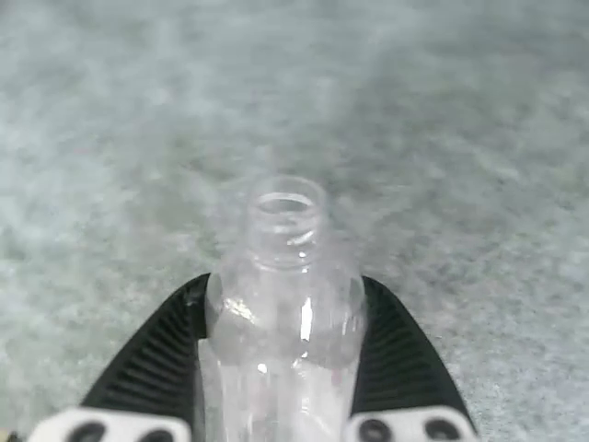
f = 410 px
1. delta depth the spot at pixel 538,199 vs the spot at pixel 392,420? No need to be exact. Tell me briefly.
Around 6 cm, I think.
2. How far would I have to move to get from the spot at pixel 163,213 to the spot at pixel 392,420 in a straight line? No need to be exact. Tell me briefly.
Approximately 11 cm.
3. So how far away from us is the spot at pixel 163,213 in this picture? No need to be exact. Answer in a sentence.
It's roughly 15 cm from the lens.
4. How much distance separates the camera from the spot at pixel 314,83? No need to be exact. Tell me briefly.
Depth: 12 cm.
